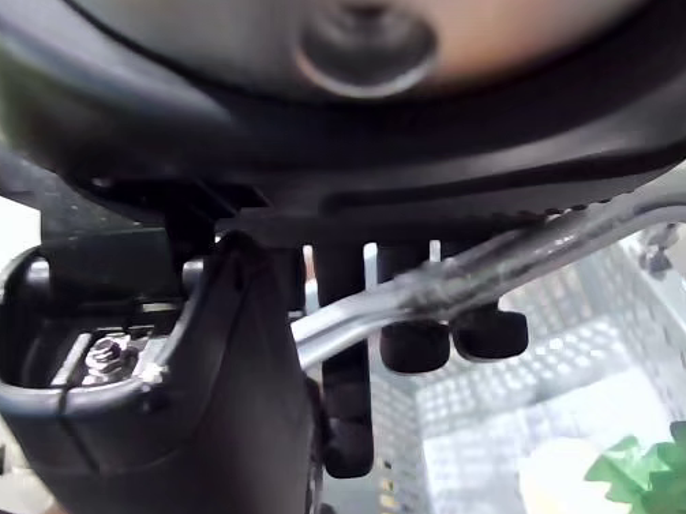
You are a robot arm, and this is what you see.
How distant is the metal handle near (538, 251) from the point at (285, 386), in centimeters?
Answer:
7.2 centimeters
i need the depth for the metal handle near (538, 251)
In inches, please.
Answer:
4.2 inches
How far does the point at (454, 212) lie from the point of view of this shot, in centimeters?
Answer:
6.5 centimeters
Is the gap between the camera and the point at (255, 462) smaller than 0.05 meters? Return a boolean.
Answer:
false
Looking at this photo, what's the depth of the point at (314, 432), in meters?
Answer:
0.106 meters
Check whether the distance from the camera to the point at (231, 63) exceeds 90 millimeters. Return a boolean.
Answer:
false
